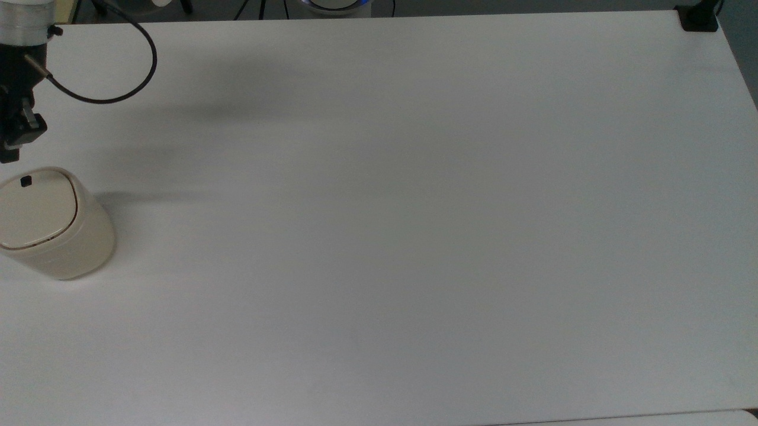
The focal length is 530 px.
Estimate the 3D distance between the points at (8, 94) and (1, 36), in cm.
8.2
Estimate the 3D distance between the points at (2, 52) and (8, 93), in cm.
5.8
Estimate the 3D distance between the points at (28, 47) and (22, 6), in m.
0.066
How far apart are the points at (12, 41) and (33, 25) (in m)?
0.027
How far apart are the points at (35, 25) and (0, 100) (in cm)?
11.1
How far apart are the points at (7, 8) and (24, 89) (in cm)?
9.9
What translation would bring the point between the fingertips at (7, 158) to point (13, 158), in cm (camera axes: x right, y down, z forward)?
1.4, 0.0, -1.0
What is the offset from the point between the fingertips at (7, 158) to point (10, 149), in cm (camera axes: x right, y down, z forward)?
1.9, -0.9, -2.1
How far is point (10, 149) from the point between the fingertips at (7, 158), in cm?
3.0
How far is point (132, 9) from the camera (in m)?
0.606
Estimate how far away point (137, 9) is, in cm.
60.4
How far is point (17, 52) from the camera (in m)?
0.576
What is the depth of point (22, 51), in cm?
59.5
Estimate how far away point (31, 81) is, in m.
0.608
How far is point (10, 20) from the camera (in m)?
0.546
